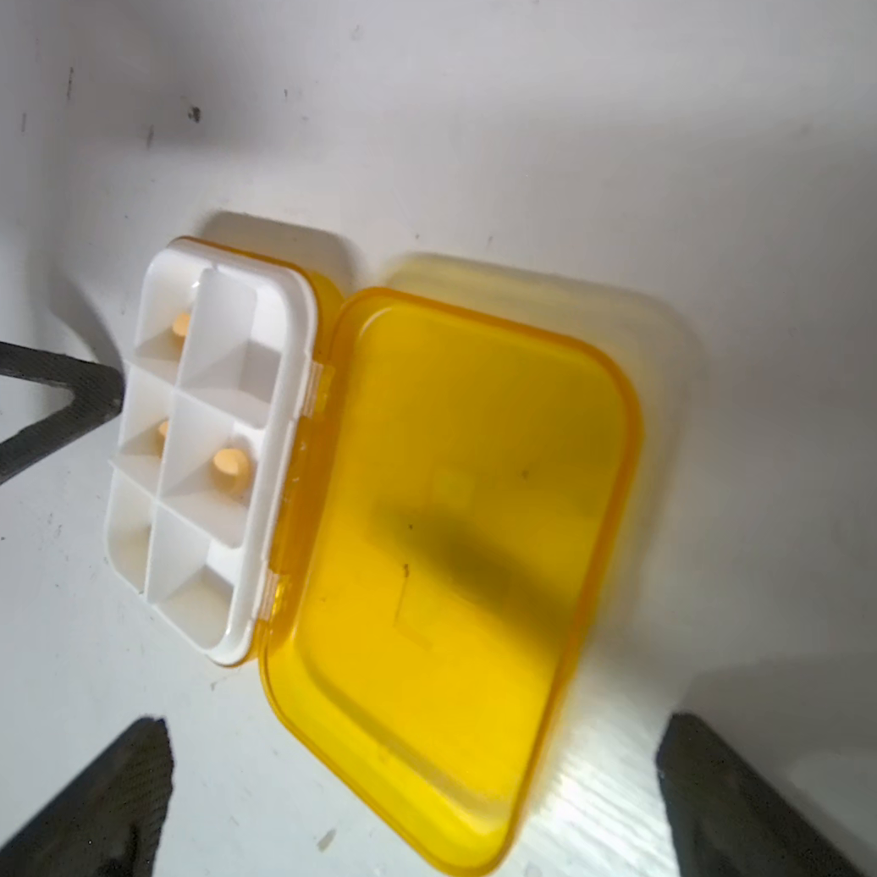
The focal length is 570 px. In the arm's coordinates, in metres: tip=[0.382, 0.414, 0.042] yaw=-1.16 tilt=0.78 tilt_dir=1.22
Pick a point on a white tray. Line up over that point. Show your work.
White tray: at (213, 449)
Spot straight below the gripper: (494, 693)
Gap right in the image ≈ -0.076 m
Gap up in the image ≈ 0.046 m
Image right, in the arm's axes = (cos(yaw), sin(yaw)) = (cos(-1.16), sin(-1.16)) = (0.399, -0.917)
Image up, in the arm's axes = (-sin(yaw), cos(yaw)) = (0.917, 0.399)
Move = gap right · image right + gap up · image up = -0.076 · (0.399, -0.917) + 0.046 · (0.917, 0.399) = (0.012, 0.088) m
Target = tip + move = (0.382, 0.414) + (0.012, 0.088) = (0.394, 0.502) m
Length of the move = √(0.012² + 0.088²) = 0.089 m
Lined up to begin with (within 0.02 m)? 0.089 ≥ 0.02, so no
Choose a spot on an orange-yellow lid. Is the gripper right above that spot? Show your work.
Orange-yellow lid: at (454, 570)
Spot straight below the gripper: (494, 693)
Gap right in the image ≈ -0.009 m
Gap up in the image ≈ 0.022 m
Image right, in the arm's axes = (cos(yaw), sin(yaw)) = (cos(-1.16), sin(-1.16)) = (0.399, -0.917)
Image up, in the arm's axes = (-sin(yaw), cos(yaw)) = (0.917, 0.399)
Move = gap right · image right + gap up · image up = -0.009 · (0.399, -0.917) + 0.022 · (0.917, 0.399) = (0.017, 0.017) m
Target = tip + move = (0.382, 0.414) + (0.017, 0.017) = (0.399, 0.431) m
Length of the move = √(0.017² + 0.017²) = 0.024 m
Lined up (within 0.02 m)? 0.024 ≥ 0.02, so no
